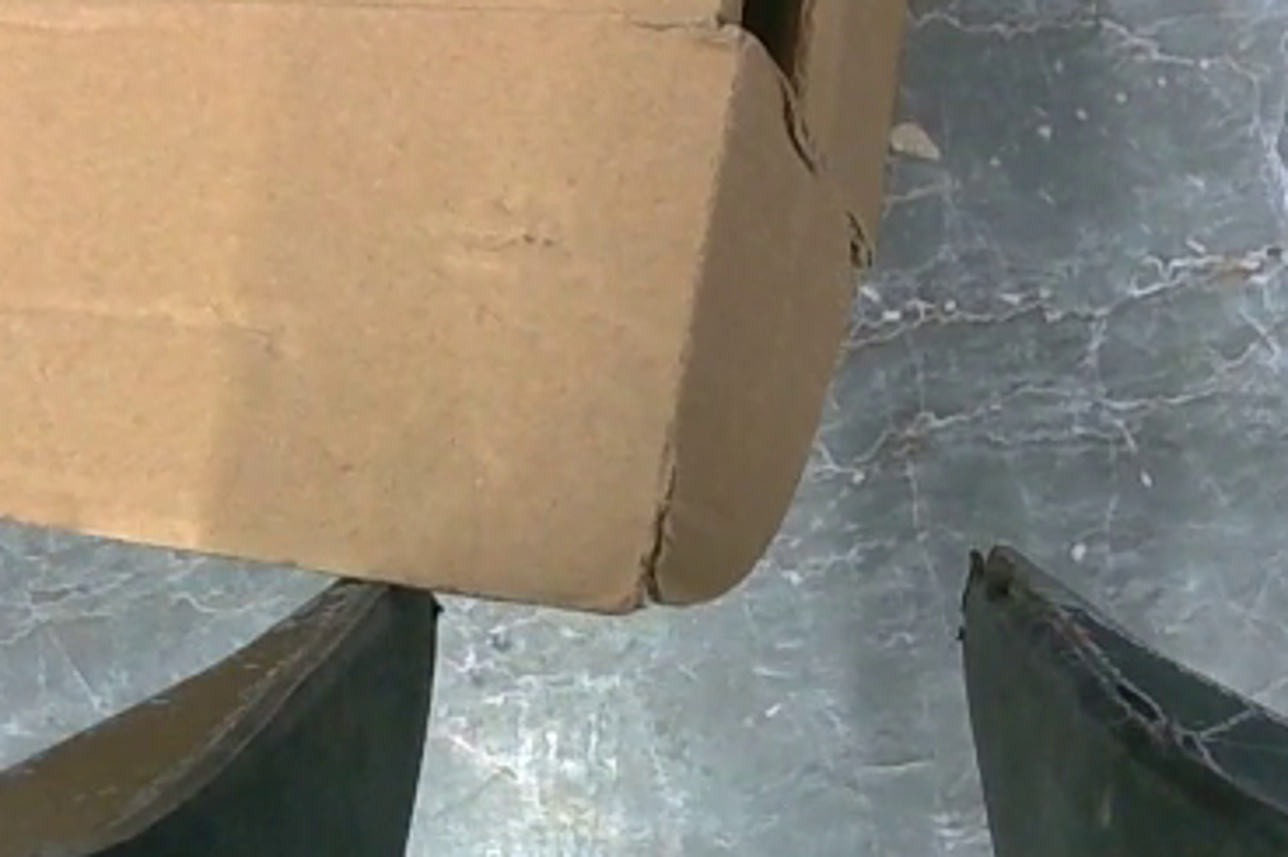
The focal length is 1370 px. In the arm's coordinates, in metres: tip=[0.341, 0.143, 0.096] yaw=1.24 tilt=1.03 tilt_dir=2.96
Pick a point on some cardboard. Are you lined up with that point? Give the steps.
Cardboard: at (246, 71)
Going straight down, the gripper lands at: (693, 581)
Error right in the picture ≈ -0.044 m
Error up in the picture ≈ 0.054 m
Picture right, in the arm's axes = (cos(yaw), sin(yaw)) = (cos(1.24), sin(1.24)) = (0.325, 0.946)
Picture up, in the arm's axes = (-sin(yaw), cos(yaw)) = (-0.946, 0.325)
Move = error right · picture right + error up · picture up = -0.044 · (0.325, 0.946) + 0.054 · (-0.946, 0.325) = (-0.065, -0.024) m
Target = tip + move = (0.341, 0.143) + (-0.065, -0.024) = (0.276, 0.119) m
Distance to move = √((-0.065)² + (-0.024)²) = 0.069 m
Lined up (within 0.02 m)? 0.069 ≥ 0.02, so no
